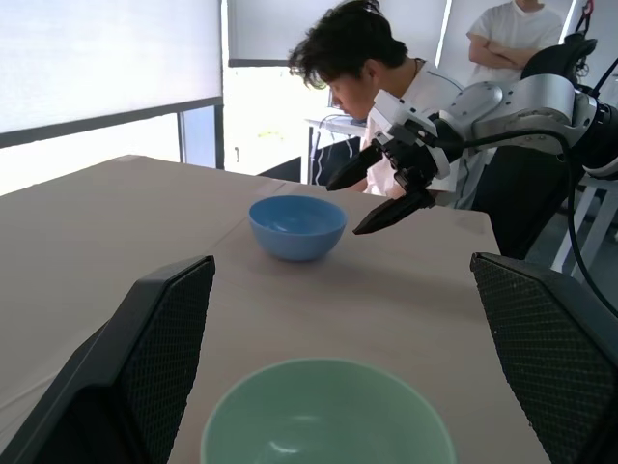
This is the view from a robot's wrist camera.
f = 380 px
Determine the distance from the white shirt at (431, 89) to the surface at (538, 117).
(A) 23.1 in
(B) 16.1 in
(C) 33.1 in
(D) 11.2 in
A

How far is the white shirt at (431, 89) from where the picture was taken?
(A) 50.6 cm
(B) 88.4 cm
B

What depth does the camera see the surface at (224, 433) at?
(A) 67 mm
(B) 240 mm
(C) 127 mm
B

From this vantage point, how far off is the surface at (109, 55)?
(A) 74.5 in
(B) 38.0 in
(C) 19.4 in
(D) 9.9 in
B

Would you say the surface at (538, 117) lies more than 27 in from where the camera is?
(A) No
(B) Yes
A

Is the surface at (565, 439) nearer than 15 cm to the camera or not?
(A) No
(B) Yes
B

